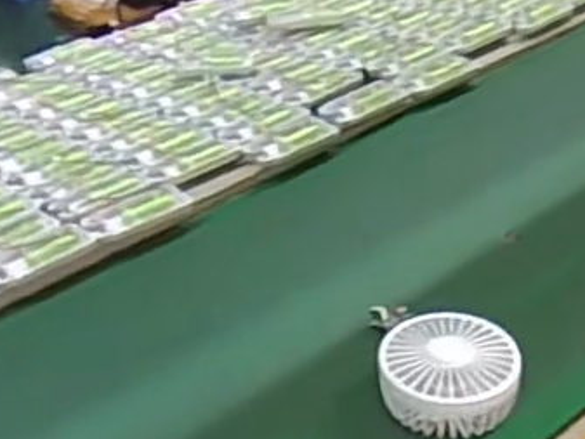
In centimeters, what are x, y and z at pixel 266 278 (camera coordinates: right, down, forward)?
(-2.1, 4.7, 81.0)

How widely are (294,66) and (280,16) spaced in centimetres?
16.1

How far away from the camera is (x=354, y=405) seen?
2.233 feet

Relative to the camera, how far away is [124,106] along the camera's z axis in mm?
1094

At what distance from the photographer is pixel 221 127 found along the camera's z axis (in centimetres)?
102.9

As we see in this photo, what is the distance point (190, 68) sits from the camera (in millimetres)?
1169

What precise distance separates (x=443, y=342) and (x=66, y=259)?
34.3 centimetres

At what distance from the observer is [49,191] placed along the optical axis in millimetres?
938

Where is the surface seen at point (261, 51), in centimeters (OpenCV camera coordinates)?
(-3.7, -19.7, 119.0)

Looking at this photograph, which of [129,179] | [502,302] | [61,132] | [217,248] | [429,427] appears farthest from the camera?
[61,132]

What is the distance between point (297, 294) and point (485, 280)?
14.5 cm

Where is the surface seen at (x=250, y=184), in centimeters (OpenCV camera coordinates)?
(-3.9, -3.2, 93.9)

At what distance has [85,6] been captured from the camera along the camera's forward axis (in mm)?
2082

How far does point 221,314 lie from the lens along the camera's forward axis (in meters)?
0.79

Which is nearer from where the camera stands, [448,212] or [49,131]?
[448,212]

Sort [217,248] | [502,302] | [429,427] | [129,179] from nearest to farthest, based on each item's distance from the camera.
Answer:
[429,427], [502,302], [217,248], [129,179]

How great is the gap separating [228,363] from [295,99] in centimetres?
41.2

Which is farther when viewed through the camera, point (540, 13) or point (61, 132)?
point (540, 13)

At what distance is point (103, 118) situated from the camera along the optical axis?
107.0cm

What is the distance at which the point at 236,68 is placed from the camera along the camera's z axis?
1.16 meters

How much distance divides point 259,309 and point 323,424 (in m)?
0.14

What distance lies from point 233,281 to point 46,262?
0.16m

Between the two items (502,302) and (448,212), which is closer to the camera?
(502,302)
